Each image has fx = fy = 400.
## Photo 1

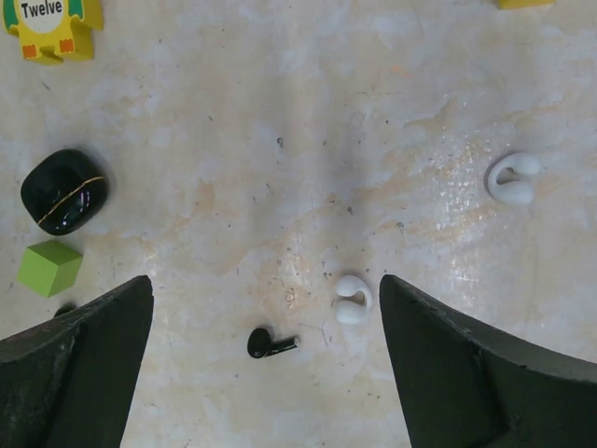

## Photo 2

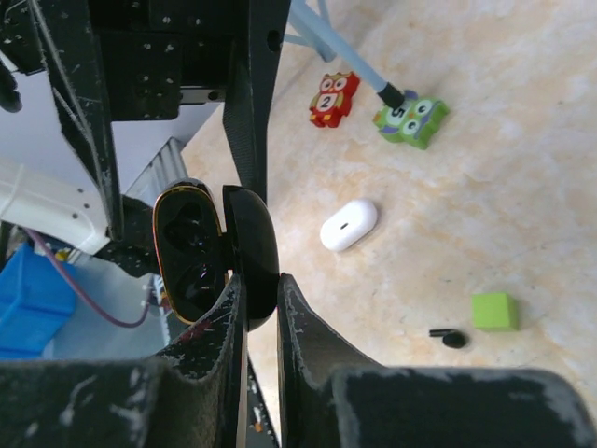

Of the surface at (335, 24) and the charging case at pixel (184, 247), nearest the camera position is the charging case at pixel (184, 247).
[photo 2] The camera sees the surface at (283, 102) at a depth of 606 mm.
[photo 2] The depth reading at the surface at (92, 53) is 150 mm.
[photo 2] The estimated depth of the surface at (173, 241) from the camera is 143 mm.
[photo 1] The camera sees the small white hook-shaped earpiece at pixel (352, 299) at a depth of 244 mm.
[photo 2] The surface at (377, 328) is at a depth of 384 mm.
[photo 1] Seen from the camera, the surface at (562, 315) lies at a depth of 232 mm.
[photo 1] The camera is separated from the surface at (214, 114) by 238 mm.
